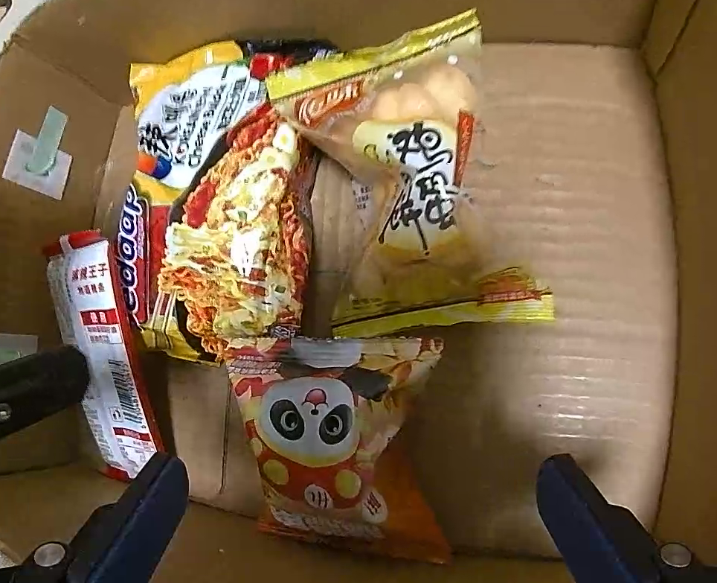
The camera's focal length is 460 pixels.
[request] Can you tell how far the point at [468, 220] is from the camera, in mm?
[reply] Close to 153 millimetres.
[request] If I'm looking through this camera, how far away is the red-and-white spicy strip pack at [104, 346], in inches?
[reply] That's 7.3 inches.
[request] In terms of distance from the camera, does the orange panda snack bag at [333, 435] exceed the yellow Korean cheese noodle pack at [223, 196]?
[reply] no
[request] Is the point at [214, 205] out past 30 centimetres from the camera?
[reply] no
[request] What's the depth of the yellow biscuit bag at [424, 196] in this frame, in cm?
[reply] The yellow biscuit bag at [424, 196] sits about 13.9 centimetres away.
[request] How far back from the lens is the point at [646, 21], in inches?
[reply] Maybe 6.0 inches.
